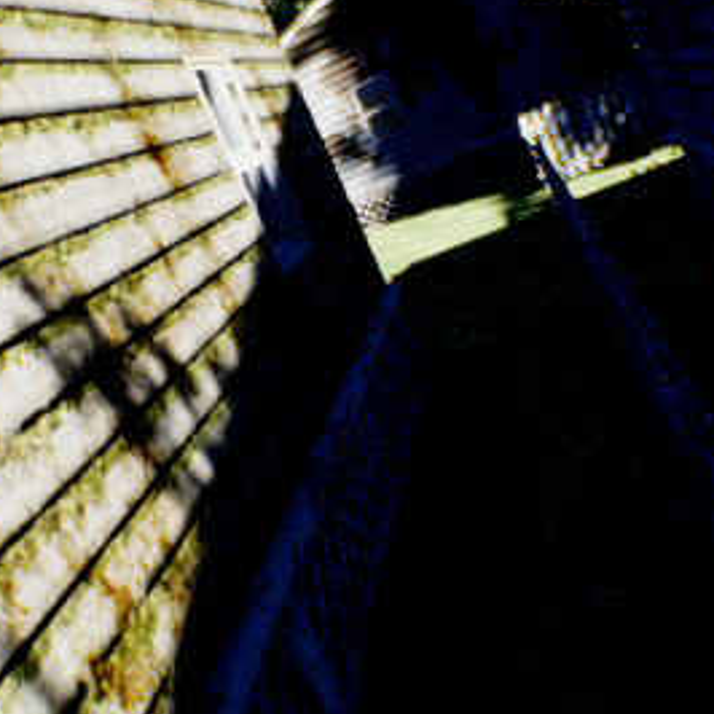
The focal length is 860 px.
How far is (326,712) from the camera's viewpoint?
4.14m

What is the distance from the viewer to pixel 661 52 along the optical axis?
882cm

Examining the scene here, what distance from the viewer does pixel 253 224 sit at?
549 centimetres

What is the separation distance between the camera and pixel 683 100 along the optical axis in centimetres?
884

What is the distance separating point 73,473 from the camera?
2.85 metres

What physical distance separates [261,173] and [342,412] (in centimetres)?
207

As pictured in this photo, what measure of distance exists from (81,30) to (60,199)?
1225 millimetres

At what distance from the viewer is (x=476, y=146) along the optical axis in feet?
69.2

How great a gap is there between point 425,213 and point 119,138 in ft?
56.9

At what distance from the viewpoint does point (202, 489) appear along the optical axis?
3.68 m

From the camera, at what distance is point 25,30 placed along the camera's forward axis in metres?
3.48

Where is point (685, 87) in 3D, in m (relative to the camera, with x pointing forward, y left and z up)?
(8.44, -3.11, 2.65)

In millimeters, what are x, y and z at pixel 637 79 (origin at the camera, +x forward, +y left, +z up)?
(16926, -5361, 5509)

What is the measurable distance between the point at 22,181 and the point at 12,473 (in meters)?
1.18

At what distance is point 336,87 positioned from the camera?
21.0m

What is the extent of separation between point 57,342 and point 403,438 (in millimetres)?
4832

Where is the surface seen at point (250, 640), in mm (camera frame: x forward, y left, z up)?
(3424, 431, -1065)
